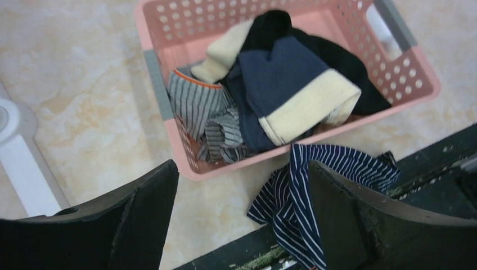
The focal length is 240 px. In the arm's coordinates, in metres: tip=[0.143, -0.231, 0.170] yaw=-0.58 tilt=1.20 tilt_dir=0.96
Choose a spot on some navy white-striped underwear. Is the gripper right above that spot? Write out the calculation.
Navy white-striped underwear: at (338, 163)
Spot straight below the gripper: (230, 192)
Offset right in the picture ≈ 0.113 m
Offset up in the picture ≈ 0.026 m
Picture right, in the arm's axes = (cos(yaw), sin(yaw)) = (cos(-0.58), sin(-0.58)) = (0.836, -0.548)
Picture up, in the arm's axes = (-sin(yaw), cos(yaw)) = (0.548, 0.836)
Move = offset right × picture right + offset up × picture up = 0.113 × (0.836, -0.548) + 0.026 × (0.548, 0.836) = (0.109, -0.040) m
New position = tip + move = (0.143, -0.231) + (0.109, -0.040) = (0.252, -0.271) m
Distance to move = √(0.109² + (-0.040)²) = 0.116 m
Lined up (within 0.02 m)? 0.116 ≥ 0.02, so no
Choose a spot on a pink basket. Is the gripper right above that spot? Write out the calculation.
Pink basket: at (147, 34)
Spot straight below the gripper: (230, 192)
Offset right in the picture ≈ -0.094 m
Offset up in the picture ≈ 0.150 m
Picture right, in the arm's axes = (cos(yaw), sin(yaw)) = (cos(-0.58), sin(-0.58)) = (0.836, -0.548)
Picture up, in the arm's axes = (-sin(yaw), cos(yaw)) = (0.548, 0.836)
Move = offset right × picture right + offset up × picture up = -0.094 × (0.836, -0.548) + 0.150 × (0.548, 0.836) = (0.004, 0.177) m
New position = tip + move = (0.143, -0.231) + (0.004, 0.177) = (0.147, -0.054) m
Distance to move = √(0.004² + 0.177²) = 0.177 m
Lined up (within 0.02 m)? 0.177 ≥ 0.02, so no
